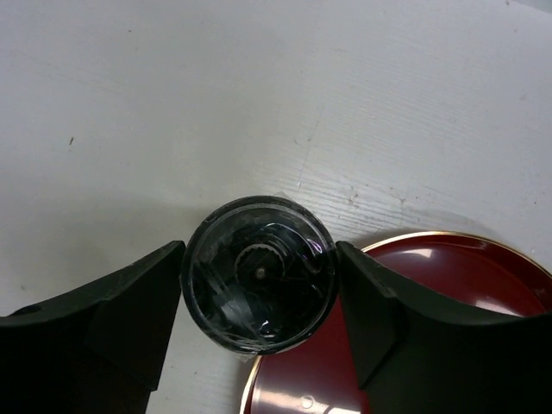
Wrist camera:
| the surface at column 210, row 394 observed depth | 256 millimetres. |
| camera-nearest of the surface at column 404, row 185 and the surface at column 140, row 305 | The surface at column 140, row 305. |
| deeper object, the surface at column 266, row 97 vs the surface at column 222, row 274 | The surface at column 266, row 97. |
| d(the surface at column 222, row 274, the surface at column 140, row 305) | 36 millimetres. |
| the surface at column 228, row 115 distance to camera | 262 millimetres. |
| measured depth of the surface at column 499, row 193 | 289 millimetres. |
| estimated 3D distance, the surface at column 404, row 185 to the surface at column 499, row 193 | 88 millimetres. |
